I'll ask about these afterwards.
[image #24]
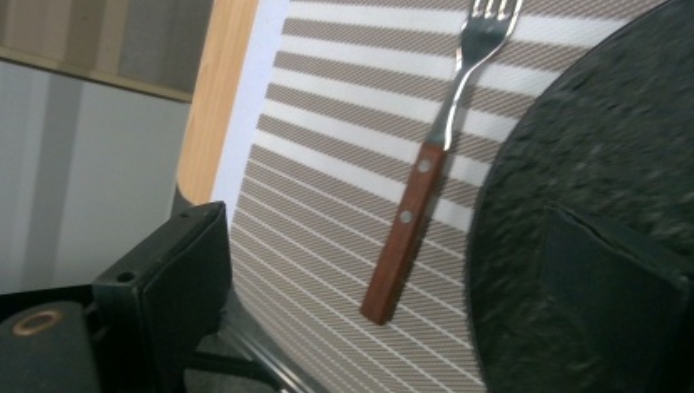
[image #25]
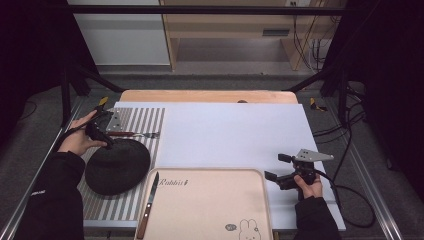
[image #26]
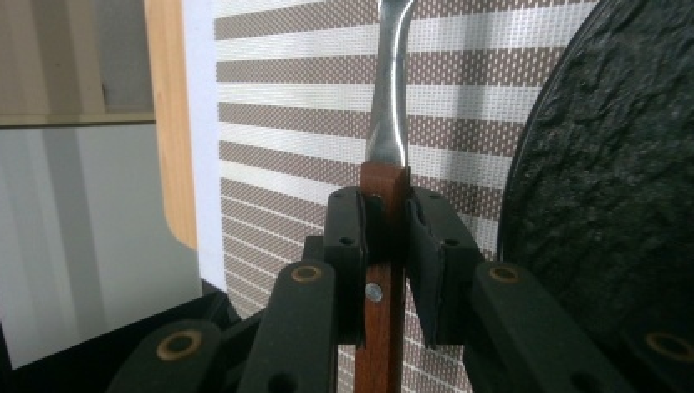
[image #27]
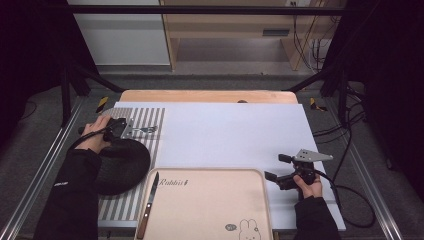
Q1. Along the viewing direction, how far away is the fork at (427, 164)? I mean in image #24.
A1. 17.5 centimeters

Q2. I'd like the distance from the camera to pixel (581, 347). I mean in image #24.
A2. 13.1 centimeters

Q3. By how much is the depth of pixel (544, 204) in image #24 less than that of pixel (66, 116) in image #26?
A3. 86.7 centimeters

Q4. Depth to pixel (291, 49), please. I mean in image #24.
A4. 24.5 centimeters

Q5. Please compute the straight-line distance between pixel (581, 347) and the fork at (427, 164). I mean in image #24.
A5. 9.5 centimeters

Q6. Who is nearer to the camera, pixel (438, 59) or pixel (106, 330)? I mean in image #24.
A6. pixel (106, 330)

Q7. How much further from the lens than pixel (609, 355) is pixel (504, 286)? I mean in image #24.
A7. 7.5 centimeters

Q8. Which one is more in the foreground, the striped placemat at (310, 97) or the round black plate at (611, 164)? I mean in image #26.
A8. the round black plate

